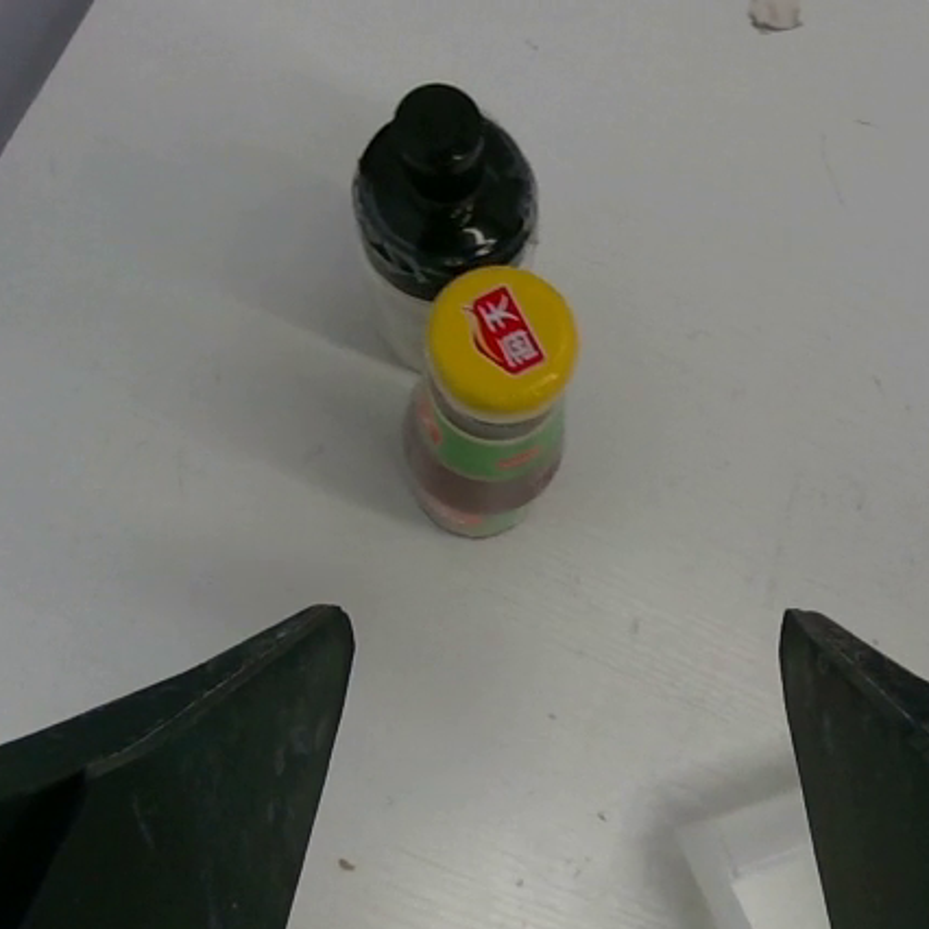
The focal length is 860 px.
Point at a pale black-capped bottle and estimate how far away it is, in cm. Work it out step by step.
Pixel: (443, 208)
Edge pixels: (369, 275), (508, 134)
Size in pixels = sqrt((508 - 369)^2 + (275 - 134)^2) = 198 px
Actual size: about 6.4 cm
Depth = focal length * actual size / size in pixels = 860 * 6.4 / 198 = 27.8 cm
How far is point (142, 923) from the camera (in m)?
0.085
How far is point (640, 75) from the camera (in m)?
0.399
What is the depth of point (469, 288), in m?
0.185
